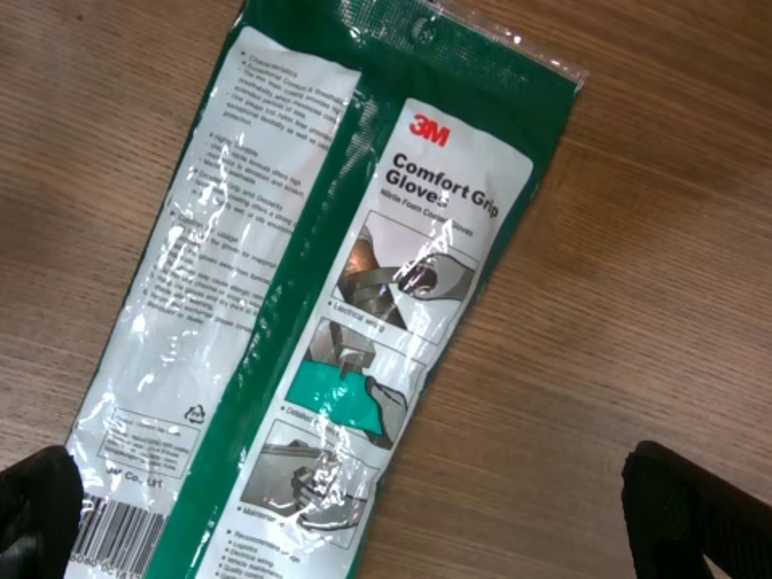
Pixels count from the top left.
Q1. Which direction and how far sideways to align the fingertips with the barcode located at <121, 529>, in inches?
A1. Close to 3.8 inches to the left.

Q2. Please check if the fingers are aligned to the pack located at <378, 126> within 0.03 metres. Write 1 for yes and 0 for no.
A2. 0

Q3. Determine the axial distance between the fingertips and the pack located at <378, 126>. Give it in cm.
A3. Close to 14.4 centimetres.

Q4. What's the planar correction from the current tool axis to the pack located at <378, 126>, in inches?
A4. Move the gripper 0.4 inches to the right and 1.6 inches up.

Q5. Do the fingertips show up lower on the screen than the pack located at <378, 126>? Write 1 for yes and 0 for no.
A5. 1.

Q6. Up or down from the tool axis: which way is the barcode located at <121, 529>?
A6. Move down.

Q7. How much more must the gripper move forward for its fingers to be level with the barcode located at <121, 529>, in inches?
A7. 3.1 inches more.

